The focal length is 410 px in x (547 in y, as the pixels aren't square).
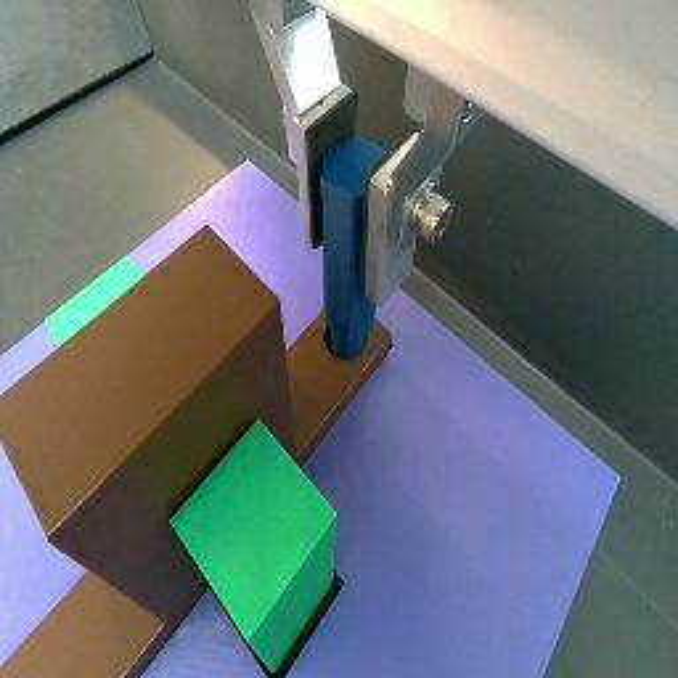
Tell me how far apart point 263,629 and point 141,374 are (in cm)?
5.3

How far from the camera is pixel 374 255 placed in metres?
0.131

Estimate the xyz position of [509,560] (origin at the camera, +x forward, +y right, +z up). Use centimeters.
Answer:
(15.1, 6.6, -6.1)

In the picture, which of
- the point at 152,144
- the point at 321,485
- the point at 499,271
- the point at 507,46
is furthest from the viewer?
the point at 152,144

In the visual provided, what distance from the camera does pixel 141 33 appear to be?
40.5 centimetres

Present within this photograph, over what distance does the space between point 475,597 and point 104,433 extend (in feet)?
0.417

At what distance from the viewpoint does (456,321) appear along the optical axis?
0.880 ft

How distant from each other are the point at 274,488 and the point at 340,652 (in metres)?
0.062

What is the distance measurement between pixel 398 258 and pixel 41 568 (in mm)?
152

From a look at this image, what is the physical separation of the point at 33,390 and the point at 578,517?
180mm

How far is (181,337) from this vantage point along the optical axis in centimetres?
9.8

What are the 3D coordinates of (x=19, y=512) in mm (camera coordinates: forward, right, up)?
(157, -120, -50)

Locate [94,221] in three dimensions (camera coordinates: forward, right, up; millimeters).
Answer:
(306, -177, 66)

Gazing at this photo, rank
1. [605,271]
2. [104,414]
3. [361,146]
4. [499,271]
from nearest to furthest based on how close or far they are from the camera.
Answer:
[104,414] → [361,146] → [605,271] → [499,271]

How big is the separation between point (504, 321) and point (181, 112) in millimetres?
305

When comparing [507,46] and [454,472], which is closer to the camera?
[507,46]

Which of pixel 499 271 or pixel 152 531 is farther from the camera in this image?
pixel 499 271

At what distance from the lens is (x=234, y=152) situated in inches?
13.57

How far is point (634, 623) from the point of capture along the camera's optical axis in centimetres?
19.1

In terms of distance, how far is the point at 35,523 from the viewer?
0.509 ft

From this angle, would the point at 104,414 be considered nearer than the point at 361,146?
Yes

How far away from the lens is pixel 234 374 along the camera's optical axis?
0.102 meters

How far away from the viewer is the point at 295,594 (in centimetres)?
10.6
